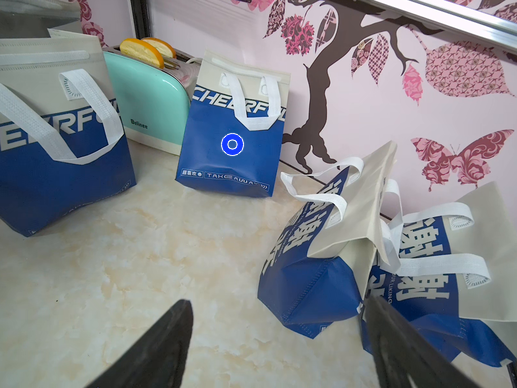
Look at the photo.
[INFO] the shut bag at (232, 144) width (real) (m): 0.19
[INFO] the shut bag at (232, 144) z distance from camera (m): 0.43
